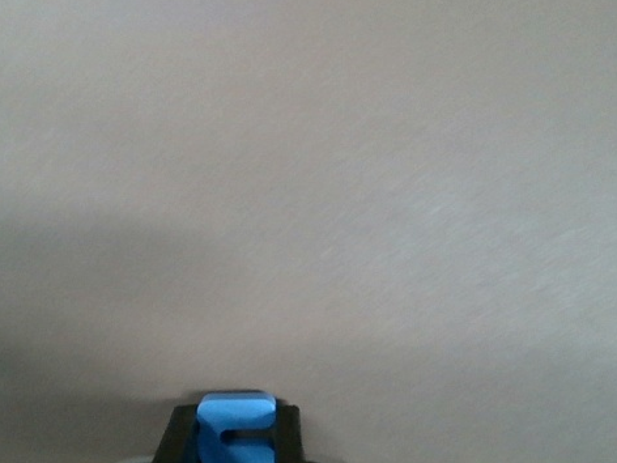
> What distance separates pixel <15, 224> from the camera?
157 millimeters.
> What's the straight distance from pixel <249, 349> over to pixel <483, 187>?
94 millimeters.
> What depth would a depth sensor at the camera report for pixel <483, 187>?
173 millimeters.
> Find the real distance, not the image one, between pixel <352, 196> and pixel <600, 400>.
107 millimeters.
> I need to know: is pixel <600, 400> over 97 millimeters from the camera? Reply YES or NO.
YES.
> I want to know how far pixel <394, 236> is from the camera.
169 millimeters.
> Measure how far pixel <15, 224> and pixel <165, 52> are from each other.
74 millimeters.
